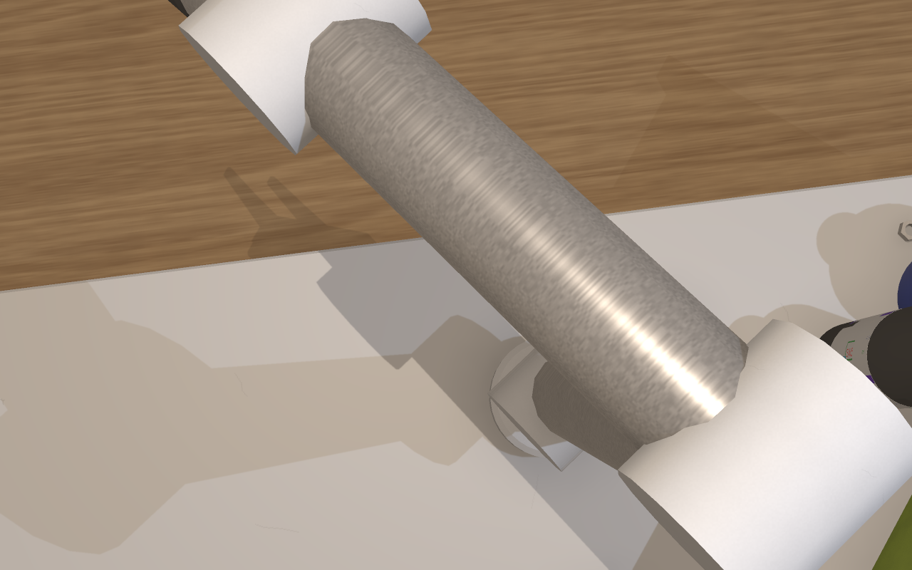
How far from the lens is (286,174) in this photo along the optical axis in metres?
1.619

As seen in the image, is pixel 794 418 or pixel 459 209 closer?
pixel 794 418

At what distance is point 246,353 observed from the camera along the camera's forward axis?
0.836 meters

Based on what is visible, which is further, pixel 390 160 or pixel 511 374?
pixel 511 374

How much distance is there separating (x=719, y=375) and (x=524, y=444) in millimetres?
447

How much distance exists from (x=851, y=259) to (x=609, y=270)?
52.6 cm

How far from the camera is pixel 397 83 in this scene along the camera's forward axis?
1.318 feet

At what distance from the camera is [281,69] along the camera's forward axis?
1.348ft

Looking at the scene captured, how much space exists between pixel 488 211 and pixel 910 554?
0.520 meters

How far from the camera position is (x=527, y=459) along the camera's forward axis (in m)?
0.829

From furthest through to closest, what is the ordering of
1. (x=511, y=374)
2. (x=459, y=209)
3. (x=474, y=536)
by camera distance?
(x=474, y=536) → (x=511, y=374) → (x=459, y=209)

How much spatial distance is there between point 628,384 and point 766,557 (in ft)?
0.207

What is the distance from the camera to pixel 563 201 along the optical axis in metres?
0.384

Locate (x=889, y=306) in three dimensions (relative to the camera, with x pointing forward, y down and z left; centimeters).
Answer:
(84.2, 1.5, -30.0)

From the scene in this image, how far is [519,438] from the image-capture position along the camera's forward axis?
0.796 m

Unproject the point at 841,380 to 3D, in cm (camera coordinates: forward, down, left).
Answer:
(34.2, 2.7, -10.9)

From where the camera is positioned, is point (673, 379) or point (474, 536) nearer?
point (673, 379)

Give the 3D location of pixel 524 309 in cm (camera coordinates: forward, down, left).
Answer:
(38.2, 0.8, -2.1)

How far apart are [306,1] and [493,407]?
435 millimetres

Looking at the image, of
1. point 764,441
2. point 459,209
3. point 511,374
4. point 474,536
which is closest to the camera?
point 764,441

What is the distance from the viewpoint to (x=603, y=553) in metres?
0.822

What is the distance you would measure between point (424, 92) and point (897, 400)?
0.432 m

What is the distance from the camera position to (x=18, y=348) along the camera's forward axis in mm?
836
